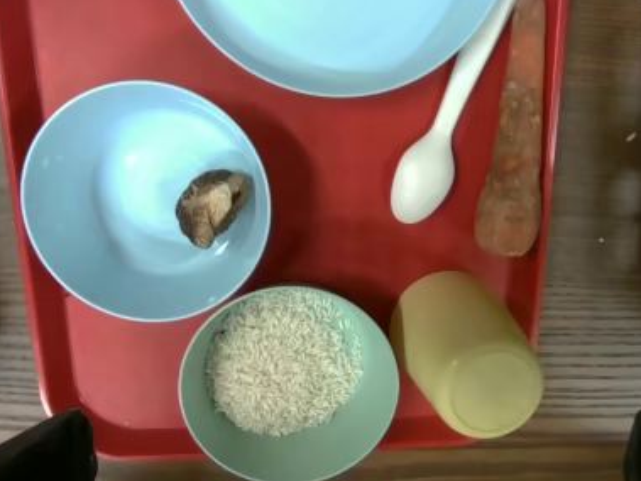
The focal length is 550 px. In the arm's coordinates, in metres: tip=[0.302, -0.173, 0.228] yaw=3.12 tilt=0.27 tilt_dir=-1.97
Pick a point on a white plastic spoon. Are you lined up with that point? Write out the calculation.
White plastic spoon: at (425, 168)
Spot straight below the gripper: (323, 221)
Error right in the picture ≈ 0.058 m
Error up in the picture ≈ 0.031 m
Picture right, in the arm's axes = (cos(yaw), sin(yaw)) = (cos(3.12), sin(3.12)) = (-1.000, 0.022)
Picture up, in the arm's axes = (-sin(yaw), cos(yaw)) = (-0.022, -1.000)
Move = error right × picture right + error up × picture up = 0.058 × (-1.000, 0.022) + 0.031 × (-0.022, -1.000) = (-0.059, -0.030) m
New position = tip + move = (0.302, -0.173) + (-0.059, -0.030) = (0.243, -0.203) m
Distance to move = √((-0.059)² + (-0.030)²) = 0.066 m
Lined up (within 0.02 m)? 0.066 ≥ 0.02, so no
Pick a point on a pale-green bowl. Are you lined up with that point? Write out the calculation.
Pale-green bowl: at (298, 458)
Spot straight below the gripper: (323, 221)
Error right in the picture ≈ -0.017 m
Error up in the picture ≈ -0.137 m
Picture right, in the arm's axes = (cos(yaw), sin(yaw)) = (cos(3.12), sin(3.12)) = (-1.000, 0.022)
Picture up, in the arm's axes = (-sin(yaw), cos(yaw)) = (-0.022, -1.000)
Move = error right × picture right + error up × picture up = -0.017 × (-1.000, 0.022) + (-0.137) × (-0.022, -1.000) = (0.020, 0.137) m
New position = tip + move = (0.302, -0.173) + (0.020, 0.137) = (0.322, -0.036) m
Distance to move = √(0.020² + 0.137²) = 0.138 m
Lined up (within 0.02 m)? 0.138 ≥ 0.02, so no
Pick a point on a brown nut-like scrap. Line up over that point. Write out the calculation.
Brown nut-like scrap: at (215, 199)
Spot straight below the gripper: (323, 221)
Error right in the picture ≈ -0.056 m
Error up in the picture ≈ 0.018 m
Picture right, in the arm's axes = (cos(yaw), sin(yaw)) = (cos(3.12), sin(3.12)) = (-1.000, 0.022)
Picture up, in the arm's axes = (-sin(yaw), cos(yaw)) = (-0.022, -1.000)
Move = error right × picture right + error up × picture up = -0.056 × (-1.000, 0.022) + 0.018 × (-0.022, -1.000) = (0.056, -0.019) m
New position = tip + move = (0.302, -0.173) + (0.056, -0.019) = (0.358, -0.192) m
Distance to move = √(0.056² + (-0.019)²) = 0.059 m
Lined up before moving (within 0.02 m)? 0.059 ≥ 0.02, so no
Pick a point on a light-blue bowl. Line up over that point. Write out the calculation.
Light-blue bowl: at (139, 134)
Spot straight below the gripper: (323, 221)
Error right in the picture ≈ -0.101 m
Error up in the picture ≈ 0.050 m
Picture right, in the arm's axes = (cos(yaw), sin(yaw)) = (cos(3.12), sin(3.12)) = (-1.000, 0.022)
Picture up, in the arm's axes = (-sin(yaw), cos(yaw)) = (-0.022, -1.000)
Move = error right × picture right + error up × picture up = -0.101 × (-1.000, 0.022) + 0.050 × (-0.022, -1.000) = (0.100, -0.052) m
New position = tip + move = (0.302, -0.173) + (0.100, -0.052) = (0.402, -0.225) m
Distance to move = √(0.100² + (-0.052)²) = 0.113 m
Lined up before moving (within 0.02 m)? 0.113 ≥ 0.02, so no
